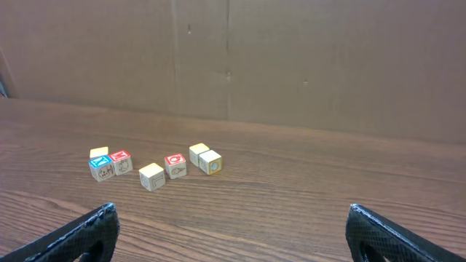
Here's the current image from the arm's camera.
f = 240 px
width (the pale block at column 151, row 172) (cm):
4.1
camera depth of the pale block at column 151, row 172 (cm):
38.6
